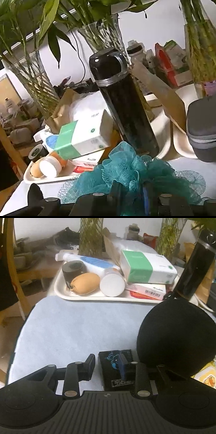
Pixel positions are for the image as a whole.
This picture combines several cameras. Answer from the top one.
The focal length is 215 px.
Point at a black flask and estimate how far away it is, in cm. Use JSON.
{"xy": [122, 105], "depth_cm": 38.4}
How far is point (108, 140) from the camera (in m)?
0.468
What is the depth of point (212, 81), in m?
0.474
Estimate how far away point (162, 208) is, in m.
0.087
